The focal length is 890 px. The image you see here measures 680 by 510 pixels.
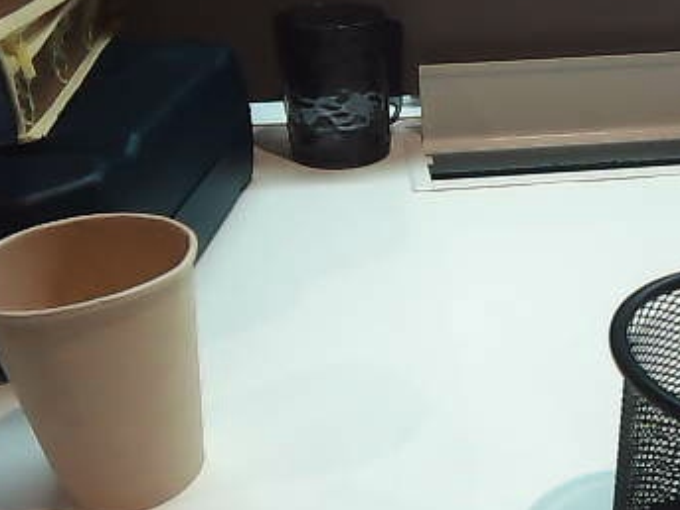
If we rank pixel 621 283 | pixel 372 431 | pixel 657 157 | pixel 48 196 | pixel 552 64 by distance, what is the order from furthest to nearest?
pixel 552 64 → pixel 657 157 → pixel 621 283 → pixel 48 196 → pixel 372 431

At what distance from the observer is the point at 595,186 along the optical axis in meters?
0.588

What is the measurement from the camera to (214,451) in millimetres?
372

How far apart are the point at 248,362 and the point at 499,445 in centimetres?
13.3

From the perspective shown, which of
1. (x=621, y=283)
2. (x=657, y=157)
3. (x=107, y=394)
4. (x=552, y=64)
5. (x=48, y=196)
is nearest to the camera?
(x=107, y=394)

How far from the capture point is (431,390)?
396 mm

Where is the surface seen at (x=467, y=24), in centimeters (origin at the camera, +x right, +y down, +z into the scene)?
(9.8, -17.6, 69.0)

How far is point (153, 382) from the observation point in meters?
0.322

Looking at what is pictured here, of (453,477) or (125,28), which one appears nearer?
(453,477)

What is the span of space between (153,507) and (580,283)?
0.247 m

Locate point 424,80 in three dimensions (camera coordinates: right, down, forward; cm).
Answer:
(6.3, -13.1, 67.9)

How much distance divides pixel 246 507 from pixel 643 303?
169 mm

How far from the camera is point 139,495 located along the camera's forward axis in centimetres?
34.0

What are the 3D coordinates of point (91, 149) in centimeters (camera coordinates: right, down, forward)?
(-11.3, -4.8, 44.1)

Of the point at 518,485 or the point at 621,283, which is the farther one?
the point at 621,283

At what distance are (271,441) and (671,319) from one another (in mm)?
177

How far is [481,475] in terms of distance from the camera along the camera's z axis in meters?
0.341

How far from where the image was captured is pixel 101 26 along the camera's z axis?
0.604 metres

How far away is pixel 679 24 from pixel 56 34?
455 millimetres

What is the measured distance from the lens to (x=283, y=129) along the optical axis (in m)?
0.738

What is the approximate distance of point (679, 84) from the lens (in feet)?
2.203

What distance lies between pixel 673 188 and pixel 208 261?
0.989 feet

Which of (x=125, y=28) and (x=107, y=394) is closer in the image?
(x=107, y=394)
